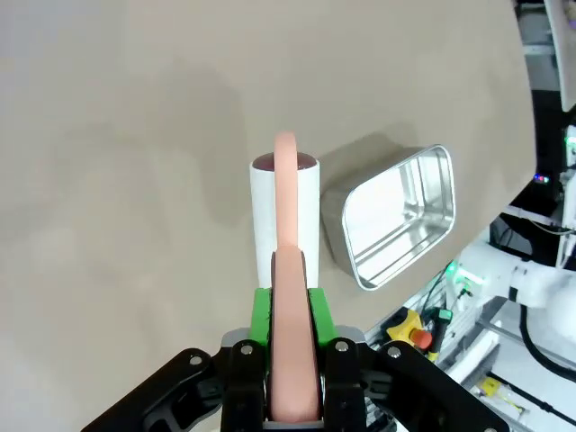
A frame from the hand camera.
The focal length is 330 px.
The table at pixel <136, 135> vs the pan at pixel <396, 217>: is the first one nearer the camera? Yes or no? Yes
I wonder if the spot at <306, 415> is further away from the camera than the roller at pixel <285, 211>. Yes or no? No
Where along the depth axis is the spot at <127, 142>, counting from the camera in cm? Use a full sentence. Relative to the camera, the spot at <127, 142> sits at a depth of 25.6 cm.
